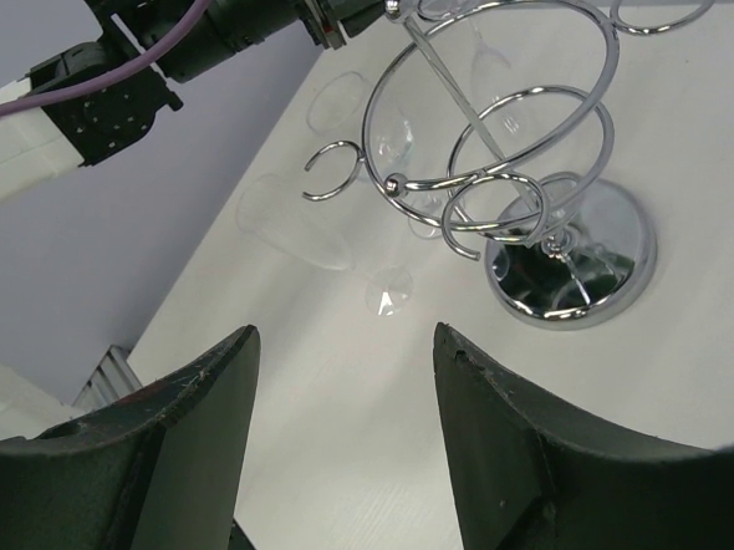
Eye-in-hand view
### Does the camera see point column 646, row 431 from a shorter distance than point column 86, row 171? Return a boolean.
True

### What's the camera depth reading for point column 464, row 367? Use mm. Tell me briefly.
Its depth is about 109 millimeters.

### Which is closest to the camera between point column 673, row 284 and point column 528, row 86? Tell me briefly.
Going with point column 673, row 284.

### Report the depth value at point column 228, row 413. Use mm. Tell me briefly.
It's 111 millimeters away.

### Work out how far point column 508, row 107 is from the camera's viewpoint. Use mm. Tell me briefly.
Roughly 561 millimeters.

